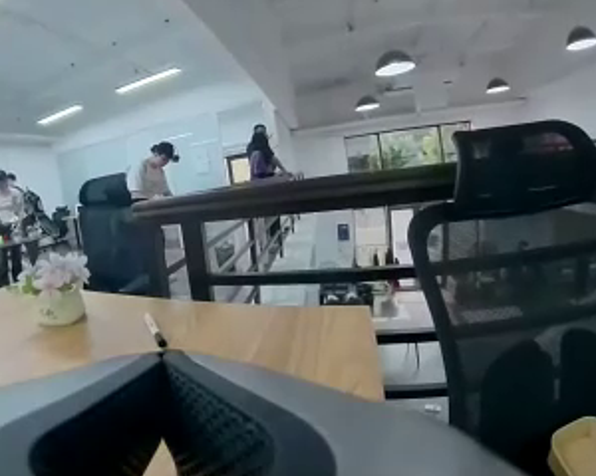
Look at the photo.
Point 436,238 is at a depth of 2 feet.
In camera coordinates, point 243,137 has a depth of 16 feet.
The range from the camera to point 235,169 is 17 feet.
From the viewpoint of this photo, point 370,80 is 19 feet away.
Point 298,72 lies at a distance from point 436,238 of about 19 feet.
In the depth comparison of point 328,20 and point 197,2, the closer one is point 197,2.
